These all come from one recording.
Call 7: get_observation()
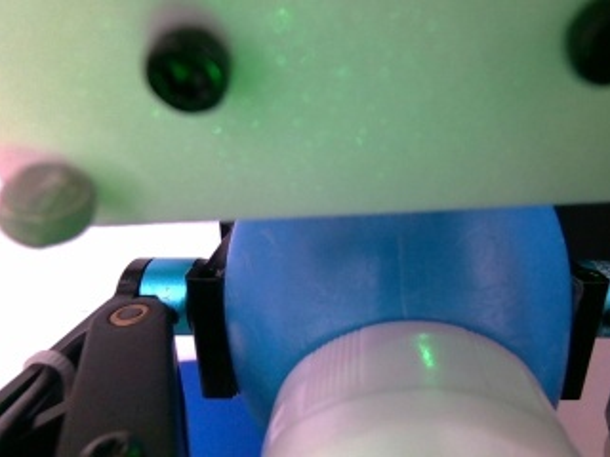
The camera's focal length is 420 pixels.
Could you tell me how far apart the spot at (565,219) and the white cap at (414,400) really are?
around 385mm

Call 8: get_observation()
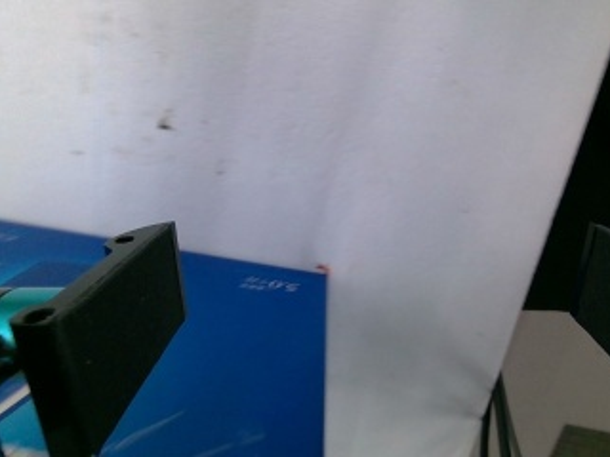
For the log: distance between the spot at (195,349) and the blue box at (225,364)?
around 17mm

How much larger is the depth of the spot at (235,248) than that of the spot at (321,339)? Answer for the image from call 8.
around 74mm

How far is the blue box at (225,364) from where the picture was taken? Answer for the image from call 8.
around 178mm

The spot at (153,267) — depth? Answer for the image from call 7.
around 93mm

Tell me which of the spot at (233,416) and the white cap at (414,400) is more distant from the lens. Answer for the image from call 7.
the spot at (233,416)

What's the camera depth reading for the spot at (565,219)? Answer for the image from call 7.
around 362mm

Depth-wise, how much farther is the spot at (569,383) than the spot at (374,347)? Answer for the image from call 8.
around 760mm

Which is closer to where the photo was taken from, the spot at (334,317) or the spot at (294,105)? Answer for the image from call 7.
the spot at (294,105)

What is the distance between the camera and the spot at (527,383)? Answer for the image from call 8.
around 1062mm

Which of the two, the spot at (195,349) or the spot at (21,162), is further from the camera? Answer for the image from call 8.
the spot at (21,162)

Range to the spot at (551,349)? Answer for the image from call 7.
around 68mm

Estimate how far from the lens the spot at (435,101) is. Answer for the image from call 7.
around 39mm

